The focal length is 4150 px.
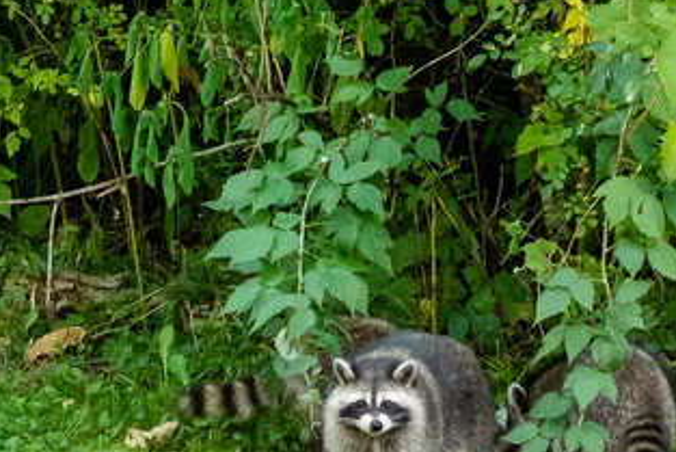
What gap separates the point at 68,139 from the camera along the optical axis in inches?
648

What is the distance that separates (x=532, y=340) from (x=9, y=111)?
2155 millimetres

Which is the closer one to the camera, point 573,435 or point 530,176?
point 573,435

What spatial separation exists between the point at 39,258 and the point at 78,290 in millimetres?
287

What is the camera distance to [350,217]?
12738mm

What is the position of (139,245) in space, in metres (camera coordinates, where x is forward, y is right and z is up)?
(16.66, -0.80, -0.08)

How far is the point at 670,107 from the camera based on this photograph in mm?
10916

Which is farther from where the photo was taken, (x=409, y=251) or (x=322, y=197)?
(x=409, y=251)

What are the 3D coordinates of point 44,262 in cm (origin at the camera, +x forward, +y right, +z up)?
(1614, -114, -14)

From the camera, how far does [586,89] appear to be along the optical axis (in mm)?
12545

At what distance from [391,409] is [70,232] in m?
3.71

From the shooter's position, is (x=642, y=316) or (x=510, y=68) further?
(x=510, y=68)

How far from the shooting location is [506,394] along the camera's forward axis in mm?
14368

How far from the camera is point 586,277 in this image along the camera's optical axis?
12.1 m

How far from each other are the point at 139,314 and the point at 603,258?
369 cm

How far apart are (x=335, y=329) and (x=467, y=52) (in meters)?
3.23

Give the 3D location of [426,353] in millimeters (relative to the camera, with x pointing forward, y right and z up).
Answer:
(13501, 288, -415)

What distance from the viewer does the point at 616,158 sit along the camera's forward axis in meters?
11.6

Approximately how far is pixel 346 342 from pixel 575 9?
5.31 ft

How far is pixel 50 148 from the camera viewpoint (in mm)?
16597

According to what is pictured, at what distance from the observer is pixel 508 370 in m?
14.7
